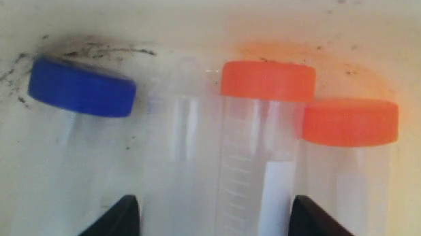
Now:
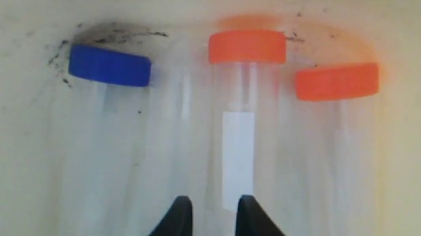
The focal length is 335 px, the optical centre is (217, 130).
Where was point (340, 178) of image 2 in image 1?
hidden
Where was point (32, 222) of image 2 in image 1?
out of view
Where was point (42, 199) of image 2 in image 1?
out of view
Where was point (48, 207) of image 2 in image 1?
out of view
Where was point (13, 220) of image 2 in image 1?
out of view
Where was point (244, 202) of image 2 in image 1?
on the gripper
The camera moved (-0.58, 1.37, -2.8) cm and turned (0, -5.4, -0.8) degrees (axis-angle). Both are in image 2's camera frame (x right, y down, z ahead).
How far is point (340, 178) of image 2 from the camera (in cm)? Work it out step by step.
In image 1: hidden, so can't triangulate
Estimated depth ~ 16.9 cm
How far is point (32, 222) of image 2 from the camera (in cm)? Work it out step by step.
In image 1: out of view, so can't triangulate
Estimated depth ~ 17.2 cm
